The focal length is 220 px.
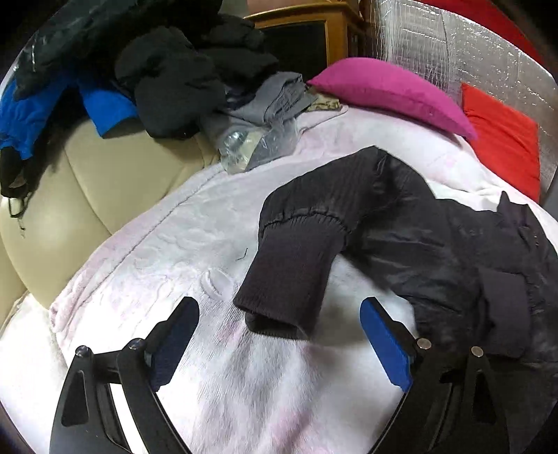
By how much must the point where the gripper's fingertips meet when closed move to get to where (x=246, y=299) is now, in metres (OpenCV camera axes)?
(-0.021, 0.005, 0.008)

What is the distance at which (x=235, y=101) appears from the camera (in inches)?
14.24

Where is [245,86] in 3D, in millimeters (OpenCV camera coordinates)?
(-74, -346, 390)

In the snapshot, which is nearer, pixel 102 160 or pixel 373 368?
pixel 373 368

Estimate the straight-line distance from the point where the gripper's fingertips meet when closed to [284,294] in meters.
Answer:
0.005

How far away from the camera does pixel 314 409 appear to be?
0.402ft

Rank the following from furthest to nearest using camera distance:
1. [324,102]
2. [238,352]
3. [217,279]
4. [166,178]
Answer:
[324,102] > [166,178] > [217,279] > [238,352]

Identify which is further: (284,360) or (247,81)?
(247,81)

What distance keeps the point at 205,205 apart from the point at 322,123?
12.98 inches

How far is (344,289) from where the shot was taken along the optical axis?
19.2 centimetres

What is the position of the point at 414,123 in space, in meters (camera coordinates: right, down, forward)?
(0.320, -0.272, 0.372)

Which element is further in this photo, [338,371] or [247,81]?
[247,81]

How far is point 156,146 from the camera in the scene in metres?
0.328

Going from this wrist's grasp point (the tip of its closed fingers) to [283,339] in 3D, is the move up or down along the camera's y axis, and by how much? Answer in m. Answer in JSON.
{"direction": "down", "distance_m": 0.049}

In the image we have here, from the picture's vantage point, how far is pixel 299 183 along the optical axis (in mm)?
185

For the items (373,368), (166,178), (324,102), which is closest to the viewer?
(373,368)

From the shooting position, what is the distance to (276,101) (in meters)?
0.377

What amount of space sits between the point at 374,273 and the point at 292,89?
0.457m

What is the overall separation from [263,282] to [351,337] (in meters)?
0.092

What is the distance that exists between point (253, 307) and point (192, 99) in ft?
1.078

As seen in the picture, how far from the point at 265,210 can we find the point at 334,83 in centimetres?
40.4

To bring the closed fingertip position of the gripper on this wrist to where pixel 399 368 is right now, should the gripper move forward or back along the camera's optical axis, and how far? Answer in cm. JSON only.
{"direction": "back", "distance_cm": 6.8}

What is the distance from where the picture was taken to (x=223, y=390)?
0.138 m

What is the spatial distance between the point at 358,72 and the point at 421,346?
0.526 metres

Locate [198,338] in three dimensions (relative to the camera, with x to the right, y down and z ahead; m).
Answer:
(-0.074, 0.091, 0.174)

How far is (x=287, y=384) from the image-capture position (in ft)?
0.457

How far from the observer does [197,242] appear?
0.890 ft
